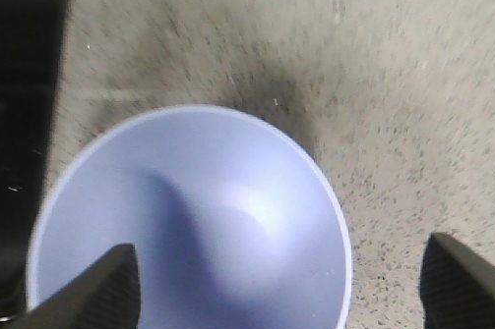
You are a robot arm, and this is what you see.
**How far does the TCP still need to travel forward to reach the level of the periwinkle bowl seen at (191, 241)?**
5.7in

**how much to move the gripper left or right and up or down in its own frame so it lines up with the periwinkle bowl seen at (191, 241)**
2.1in left; 3.2in down

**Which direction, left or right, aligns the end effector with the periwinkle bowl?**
Left

